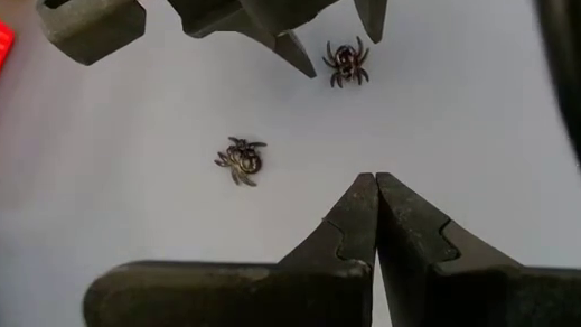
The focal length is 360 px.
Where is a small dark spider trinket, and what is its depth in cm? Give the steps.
Pixel: (242, 158)
Endpoints: (218, 156), (261, 165)
Apparent size = √((261 - 218)² + (165 - 156)²) = 44 px
True size ≈ 2.7 cm
Depth = focal length · true size / apparent size = 360 · 2.7 / 44 = 22.1 cm
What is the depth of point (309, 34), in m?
0.225
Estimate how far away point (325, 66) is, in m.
0.219
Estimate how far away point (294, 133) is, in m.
0.212
